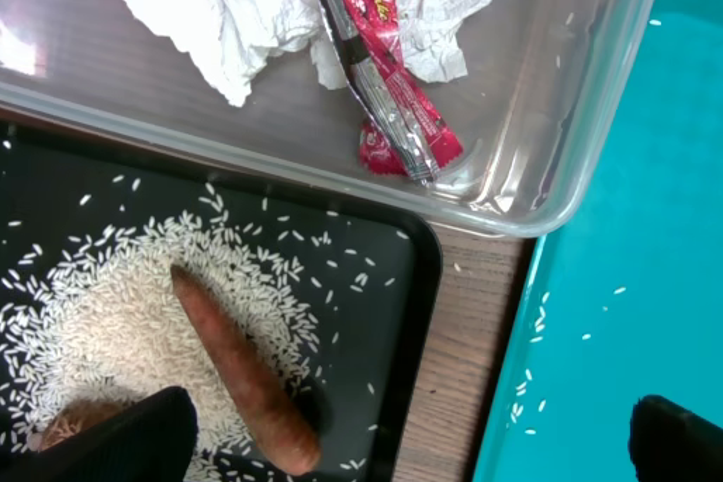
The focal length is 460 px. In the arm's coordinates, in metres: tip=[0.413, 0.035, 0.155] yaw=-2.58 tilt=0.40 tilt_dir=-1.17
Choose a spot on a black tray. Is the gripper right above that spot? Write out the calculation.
Black tray: at (387, 307)
Spot straight below the gripper: (394, 293)
Offset right in the picture ≈ -0.004 m
Offset up in the picture ≈ -0.008 m
Picture right, in the arm's axes = (cos(yaw), sin(yaw)) = (cos(-2.58), sin(-2.58)) = (-0.846, -0.533)
Picture up, in the arm's axes = (-sin(yaw), cos(yaw)) = (0.533, -0.846)
Move = offset right × picture right + offset up × picture up = -0.004 × (-0.846, -0.533) + (-0.008) × (0.533, -0.846) = (-0.001, 0.009) m
Target = tip + move = (0.413, 0.035) + (-0.001, 0.009) = (0.412, 0.044) m
Distance to move = √((-0.001)² + 0.009²) = 0.009 m
Lined up (within 0.02 m)? 0.009 < 0.02, so yes
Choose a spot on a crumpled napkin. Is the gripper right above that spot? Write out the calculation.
Crumpled napkin: at (232, 33)
Spot straight below the gripper: (394, 293)
Offset right in the picture ≈ -0.073 m
Offset up in the picture ≈ 0.121 m
Picture right, in the arm's axes = (cos(yaw), sin(yaw)) = (cos(-2.58), sin(-2.58)) = (-0.846, -0.533)
Picture up, in the arm's axes = (-sin(yaw), cos(yaw)) = (0.533, -0.846)
Move = offset right × picture right + offset up × picture up = -0.073 × (-0.846, -0.533) + 0.121 × (0.533, -0.846) = (0.126, -0.063) m
Target = tip + move = (0.413, 0.035) + (0.126, -0.063) = (0.539, -0.028) m
Distance to move = √(0.126² + (-0.063)²) = 0.141 m
Lined up (within 0.02 m)? 0.141 ≥ 0.02, so no
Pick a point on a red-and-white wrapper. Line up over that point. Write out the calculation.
Red-and-white wrapper: at (393, 115)
Spot straight below the gripper: (394, 293)
Offset right in the picture ≈ -0.002 m
Offset up in the picture ≈ 0.087 m
Picture right, in the arm's axes = (cos(yaw), sin(yaw)) = (cos(-2.58), sin(-2.58)) = (-0.846, -0.533)
Picture up, in the arm's axes = (-sin(yaw), cos(yaw)) = (0.533, -0.846)
Move = offset right × picture right + offset up × picture up = -0.002 × (-0.846, -0.533) + 0.087 × (0.533, -0.846) = (0.048, -0.073) m
Target = tip + move = (0.413, 0.035) + (0.048, -0.073) = (0.461, -0.038) m
Distance to move = √(0.048² + (-0.073)²) = 0.087 m
Lined up to begin with (within 0.02 m)? 0.087 ≥ 0.02, so no
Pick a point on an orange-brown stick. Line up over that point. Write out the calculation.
Orange-brown stick: at (238, 368)
Spot straight below the gripper: (394, 293)
Offset right in the picture ≈ -0.078 m
Offset up in the picture ≈ -0.036 m
Picture right, in the arm's axes = (cos(yaw), sin(yaw)) = (cos(-2.58), sin(-2.58)) = (-0.846, -0.533)
Picture up, in the arm's axes = (-sin(yaw), cos(yaw)) = (0.533, -0.846)
Move = offset right × picture right + offset up × picture up = -0.078 × (-0.846, -0.533) + (-0.036) × (0.533, -0.846) = (0.047, 0.072) m
Target = tip + move = (0.413, 0.035) + (0.047, 0.072) = (0.460, 0.107) m
Distance to move = √(0.047² + 0.072²) = 0.086 m
Lined up to begin with (within 0.02 m)? 0.086 ≥ 0.02, so no
